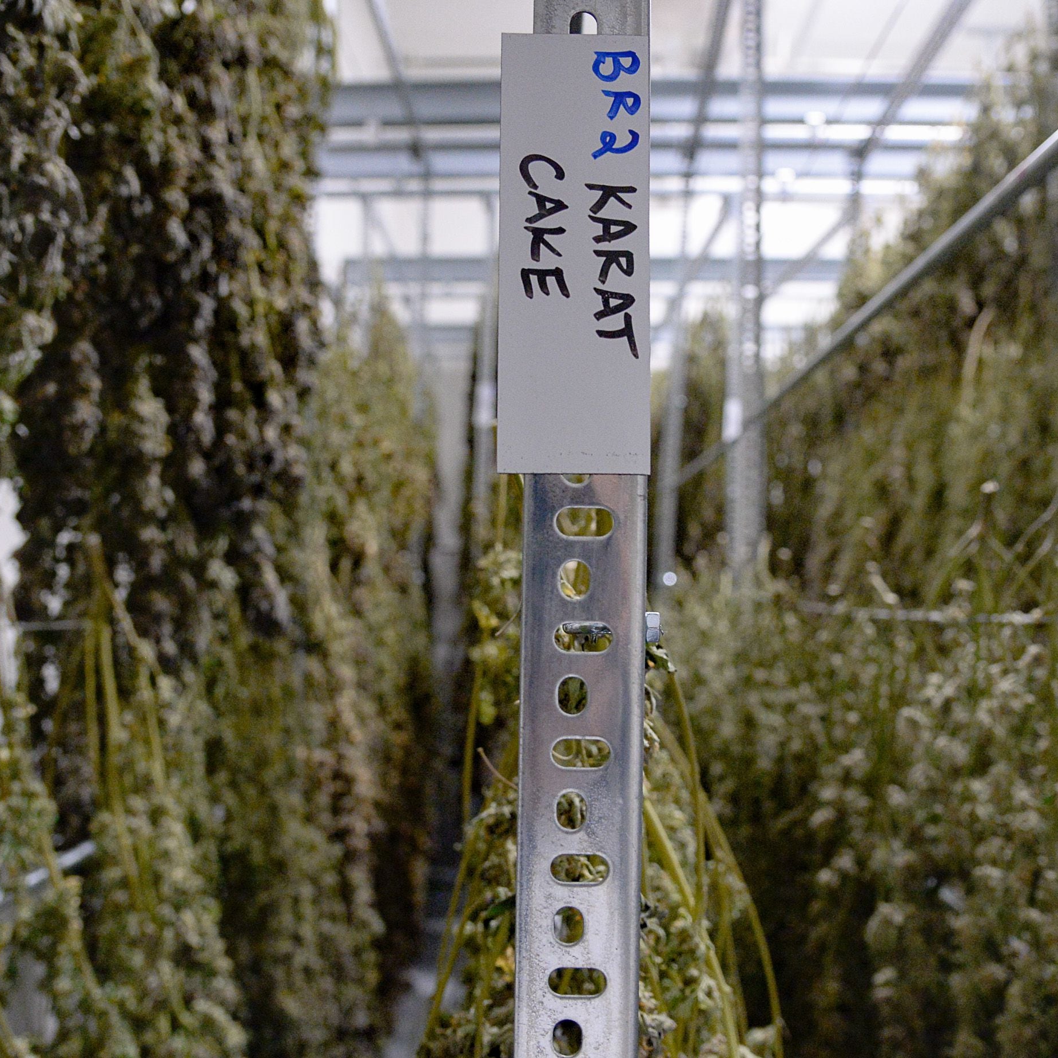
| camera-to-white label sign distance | 49 centimetres |
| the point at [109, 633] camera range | 71 centimetres |
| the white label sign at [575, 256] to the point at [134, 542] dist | 33 centimetres |
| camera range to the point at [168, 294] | 70 centimetres |
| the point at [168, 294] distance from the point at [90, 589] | 15 centimetres |
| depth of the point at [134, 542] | 72 centimetres |
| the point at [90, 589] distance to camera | 71 centimetres |
